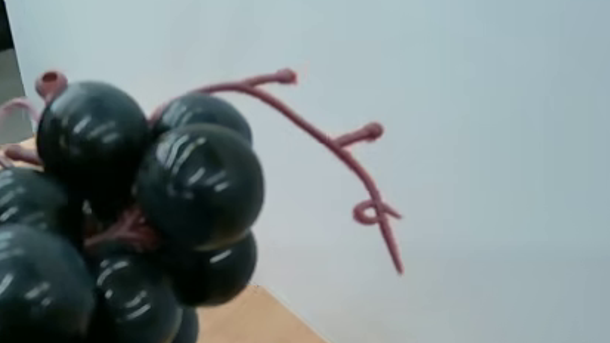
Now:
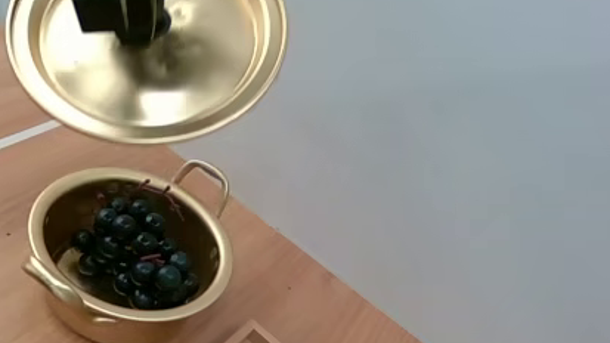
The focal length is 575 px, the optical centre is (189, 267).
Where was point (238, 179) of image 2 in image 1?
[345, 333]
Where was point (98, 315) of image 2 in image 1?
out of view
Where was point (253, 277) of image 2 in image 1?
out of view
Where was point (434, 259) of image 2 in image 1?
out of view
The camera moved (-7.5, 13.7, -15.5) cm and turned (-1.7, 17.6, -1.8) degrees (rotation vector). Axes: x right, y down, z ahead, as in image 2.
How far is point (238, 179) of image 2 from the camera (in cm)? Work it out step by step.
Match in image 1: (345, 333)
Lens distortion: small
Without the rotation = (345, 333) rotated by (1.7, -17.6, 1.8) degrees = (163, 316)
Parallax in y = 316 - 179 = 137 px
Pixels from centre = 316 - 267 = 49 px
Depth = (focal length * move down - pixels from centre * move ahead) / parallax = (575 * 13.7 - 49 * (-15.5)) / 137 = (7877.5 - (-759.5)) / 137 = 8637 / 137 = 63.0 cm
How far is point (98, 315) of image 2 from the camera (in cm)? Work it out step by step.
Match in image 1: out of view, so can't triangulate
Depth ≈ 41.4 cm
